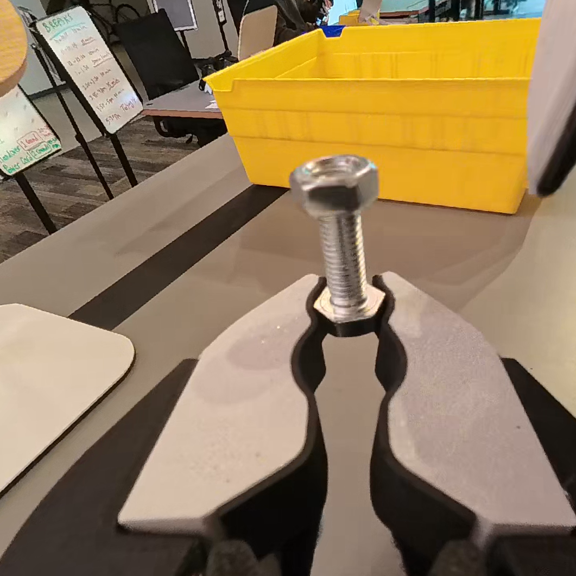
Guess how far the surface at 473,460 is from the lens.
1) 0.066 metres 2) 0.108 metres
1
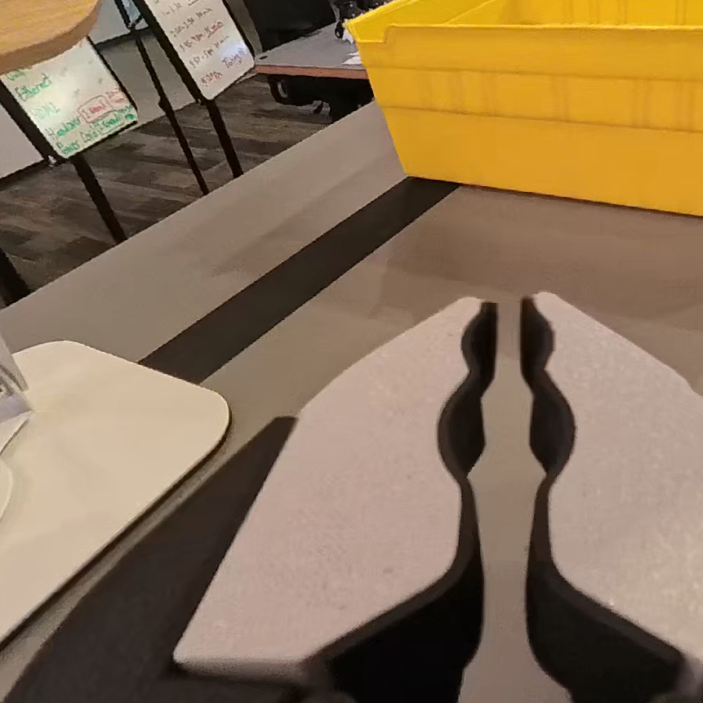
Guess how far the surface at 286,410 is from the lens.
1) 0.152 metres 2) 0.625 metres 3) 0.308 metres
3
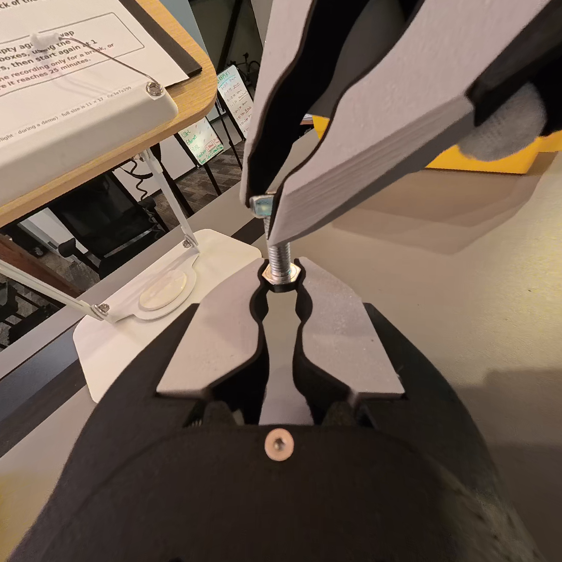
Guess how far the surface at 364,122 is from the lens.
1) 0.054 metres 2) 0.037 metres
1
